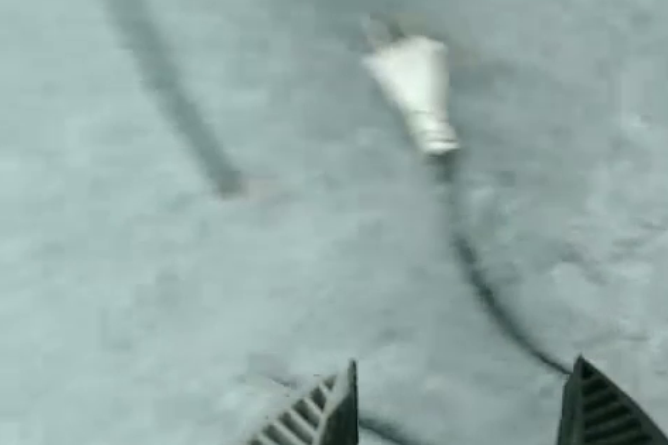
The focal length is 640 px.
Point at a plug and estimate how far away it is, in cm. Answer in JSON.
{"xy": [408, 65], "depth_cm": 24.2}
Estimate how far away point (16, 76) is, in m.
0.262
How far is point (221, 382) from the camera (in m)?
0.263
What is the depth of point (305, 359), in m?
0.257
